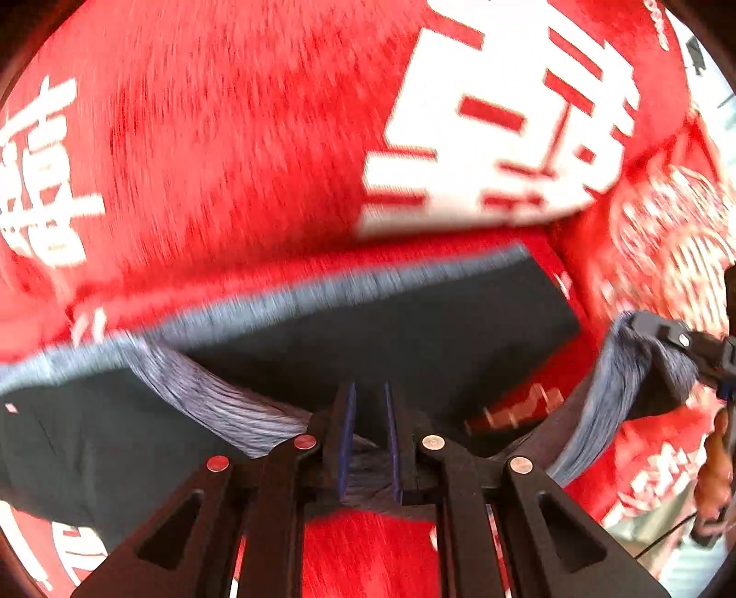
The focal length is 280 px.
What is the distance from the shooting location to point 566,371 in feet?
0.827

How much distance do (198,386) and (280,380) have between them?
2.45 inches

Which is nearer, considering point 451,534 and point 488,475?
point 451,534

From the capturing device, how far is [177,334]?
19.4cm

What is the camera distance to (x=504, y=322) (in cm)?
24.9

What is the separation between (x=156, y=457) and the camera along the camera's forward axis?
15.4 cm

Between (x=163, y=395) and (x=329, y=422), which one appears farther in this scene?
(x=163, y=395)

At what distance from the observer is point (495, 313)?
0.251m

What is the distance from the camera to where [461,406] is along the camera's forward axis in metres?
0.212

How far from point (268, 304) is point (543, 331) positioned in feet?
0.877

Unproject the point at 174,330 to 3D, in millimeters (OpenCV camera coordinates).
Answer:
(-162, 15, 194)

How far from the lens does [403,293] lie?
23.7cm

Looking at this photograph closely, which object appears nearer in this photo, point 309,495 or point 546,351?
point 309,495

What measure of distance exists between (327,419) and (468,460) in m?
0.050

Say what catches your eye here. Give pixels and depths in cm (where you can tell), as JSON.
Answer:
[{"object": "red cloth", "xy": [230, 161]}, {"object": "pants", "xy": [389, 326], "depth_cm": 22.4}]

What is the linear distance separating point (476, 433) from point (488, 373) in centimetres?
5.2

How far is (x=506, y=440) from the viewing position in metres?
0.213

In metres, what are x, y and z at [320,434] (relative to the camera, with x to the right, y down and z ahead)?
(-0.016, 0.040, 0.086)
